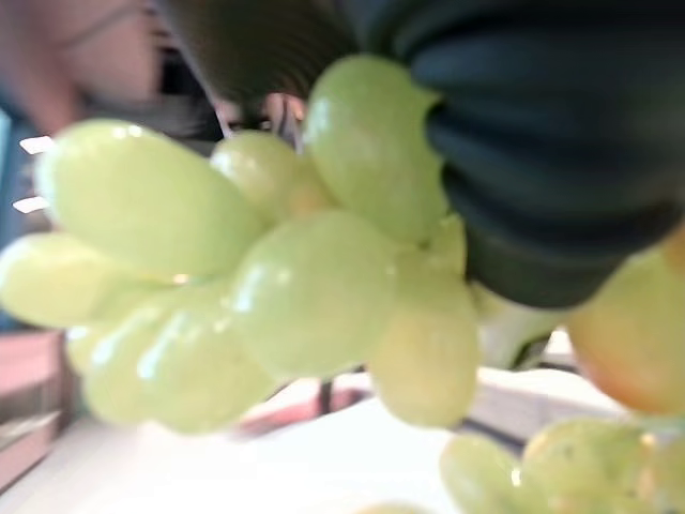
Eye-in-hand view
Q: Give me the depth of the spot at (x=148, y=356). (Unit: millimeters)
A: 52 mm
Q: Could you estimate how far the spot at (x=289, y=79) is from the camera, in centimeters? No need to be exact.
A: 6 cm
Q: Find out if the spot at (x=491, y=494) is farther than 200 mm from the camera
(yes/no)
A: no
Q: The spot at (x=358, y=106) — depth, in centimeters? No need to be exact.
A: 5 cm
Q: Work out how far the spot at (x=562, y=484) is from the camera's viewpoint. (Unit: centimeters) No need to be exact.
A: 7 cm
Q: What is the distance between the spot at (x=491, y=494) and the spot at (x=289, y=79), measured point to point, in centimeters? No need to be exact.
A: 11 cm
